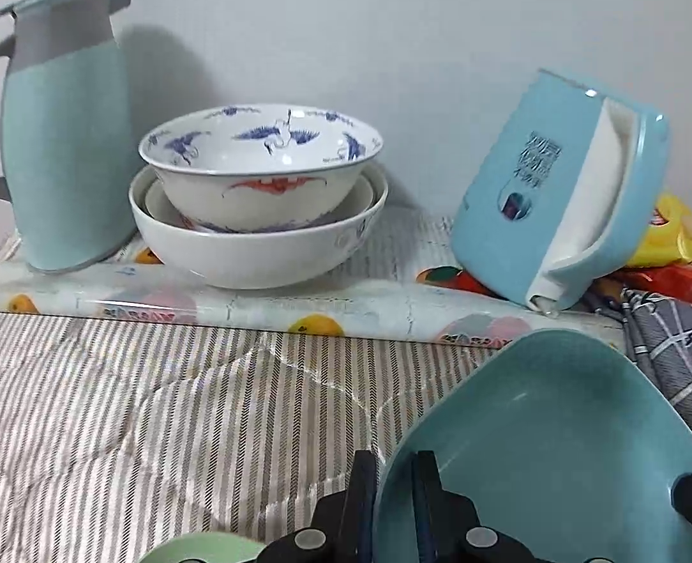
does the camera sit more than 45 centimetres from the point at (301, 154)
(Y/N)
N
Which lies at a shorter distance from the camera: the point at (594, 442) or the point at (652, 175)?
the point at (594, 442)
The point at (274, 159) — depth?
35.3 centimetres
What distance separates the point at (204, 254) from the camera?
22.5 centimetres
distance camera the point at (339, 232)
23.9 centimetres
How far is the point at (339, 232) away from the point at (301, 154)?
14.7 centimetres
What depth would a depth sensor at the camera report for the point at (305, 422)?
22.4 centimetres
